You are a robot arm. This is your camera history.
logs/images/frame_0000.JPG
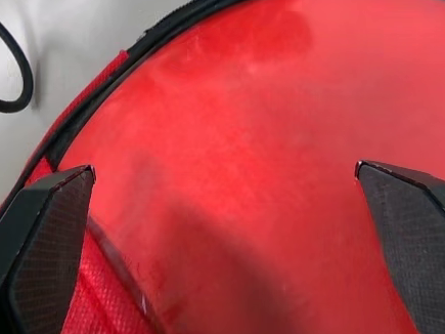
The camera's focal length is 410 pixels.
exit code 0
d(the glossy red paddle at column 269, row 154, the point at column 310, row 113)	2.0 cm
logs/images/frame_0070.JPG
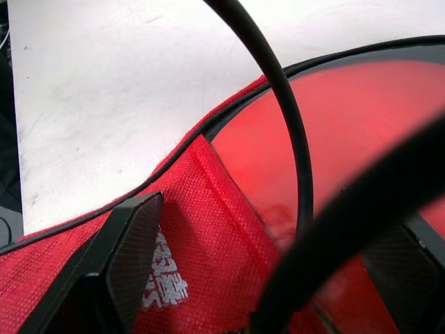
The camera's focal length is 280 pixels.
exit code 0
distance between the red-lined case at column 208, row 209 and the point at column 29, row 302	6.5 cm
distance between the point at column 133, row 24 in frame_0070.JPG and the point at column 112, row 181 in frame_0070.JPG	12.9 cm
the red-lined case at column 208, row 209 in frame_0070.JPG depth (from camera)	10.3 cm
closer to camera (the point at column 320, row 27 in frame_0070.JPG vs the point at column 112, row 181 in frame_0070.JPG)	the point at column 112, row 181 in frame_0070.JPG
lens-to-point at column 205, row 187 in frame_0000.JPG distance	13.1 cm
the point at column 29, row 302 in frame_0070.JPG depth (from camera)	8.5 cm
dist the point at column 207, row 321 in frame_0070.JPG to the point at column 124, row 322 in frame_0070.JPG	2.6 cm
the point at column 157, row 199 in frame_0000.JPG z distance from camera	13.3 cm
